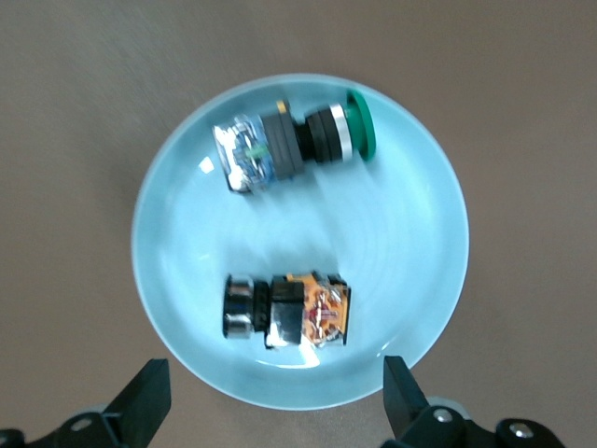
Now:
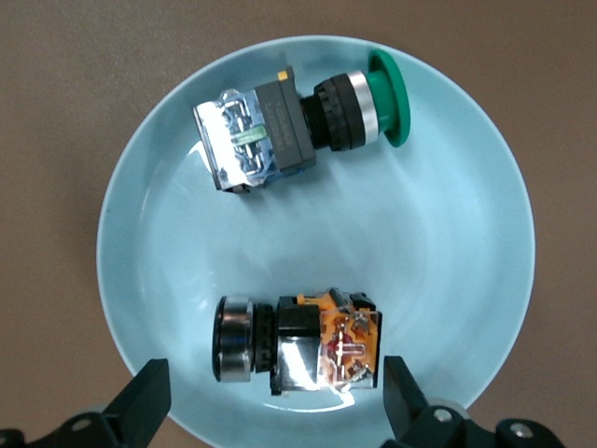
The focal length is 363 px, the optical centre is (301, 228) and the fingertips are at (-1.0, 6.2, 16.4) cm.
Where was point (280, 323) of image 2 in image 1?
[273, 294]
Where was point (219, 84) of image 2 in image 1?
[232, 109]
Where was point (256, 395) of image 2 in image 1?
[253, 350]
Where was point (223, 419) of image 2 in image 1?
[227, 371]
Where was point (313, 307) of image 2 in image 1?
[299, 283]
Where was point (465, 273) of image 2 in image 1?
[418, 260]
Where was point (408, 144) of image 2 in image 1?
[375, 159]
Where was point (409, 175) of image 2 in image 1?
[376, 183]
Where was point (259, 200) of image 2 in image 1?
[259, 199]
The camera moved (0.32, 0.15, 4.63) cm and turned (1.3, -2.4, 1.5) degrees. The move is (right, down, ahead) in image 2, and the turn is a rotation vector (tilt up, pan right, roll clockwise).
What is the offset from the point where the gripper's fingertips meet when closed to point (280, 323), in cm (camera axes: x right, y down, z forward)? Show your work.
In image 1: (273, 294)
Lens distortion: small
With the camera's turn undone = (273, 294) rotated by (-1.3, 2.4, -1.5) degrees = (290, 303)
Parallax in y = 303 − 323 = -20 px
Pixels from centre = 303 − 228 = 75 px
Depth = (focal length × move down − pixels from centre × move ahead) / parallax = (363 × 0.15 − 75 × 4.63) / (-20) = (54.45 − 347.25) / (-20) = -292.8 / (-20) = 14.6 cm
Right of the camera = (x − centre x) × depth / focal length = (280 − 301) × 14.6 / 363 = -0.8 cm
Down from the camera = (y − centre y) × depth / focal length = (323 − 228) × 14.6 / 363 = 3.8 cm
From the fingertips = (right, down, depth) − fingertips = (-0.8, 3.8, 14.6) − (-1.0, 6.2, 16.4) = (0.2, -2.4, -1.8) cm
Between the fingers? no
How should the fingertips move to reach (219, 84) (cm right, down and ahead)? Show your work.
In image 1: (232, 109)
Lens distortion: small
With the camera's turn undone = (232, 109) rotated by (-1.3, 2.4, -1.5) degrees = (245, 120)
Parallax in y = 120 − 84 = 36 px
Pixels from centre = 120 − 228 = -108 px
Depth = (focal length × move down − pixels from centre × move ahead) / parallax = (363 × 0.15 − (-108) × 4.63) / 36 = (54.45 − (-500.04)) / 36 = 554.49 / 36 = 15.4 cm
Right of the camera = (x − centre x) × depth / focal length = (219 − 301) × 15.4 / 363 = -3.5 cm
Down from the camera = (y − centre y) × depth / focal length = (84 − 228) × 15.4 / 363 = -6.1 cm
From the fingertips = (right, down, depth) − fingertips = (-3.5, -6.1, 15.4) − (-1.0, 6.2, 16.4) = (-2.5, -12.3, -1.0) cm
Between the fingers? no
